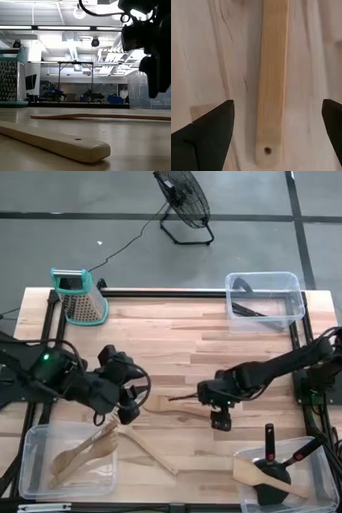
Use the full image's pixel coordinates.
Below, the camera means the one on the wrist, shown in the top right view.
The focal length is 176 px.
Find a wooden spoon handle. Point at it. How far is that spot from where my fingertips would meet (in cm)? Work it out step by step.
Where the fingertips would meet: at (281, 105), depth ≈ 10.9 cm
Wooden spoon handle: at (271, 86), depth ≈ 15.9 cm
Forward = object depth - fingertip depth = 15.9 - 10.9 = 5.0 cm
Right of the fingertips ≈ -0.4 cm
Down from the fingertips ≈ -0.9 cm
Distance = √(forward² + right² + down²) = √(5.0² + (-0.4)² + (-0.9)²) = 5.1 cm
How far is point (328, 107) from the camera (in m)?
0.10
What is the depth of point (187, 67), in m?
0.17
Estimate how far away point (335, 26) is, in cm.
14.9
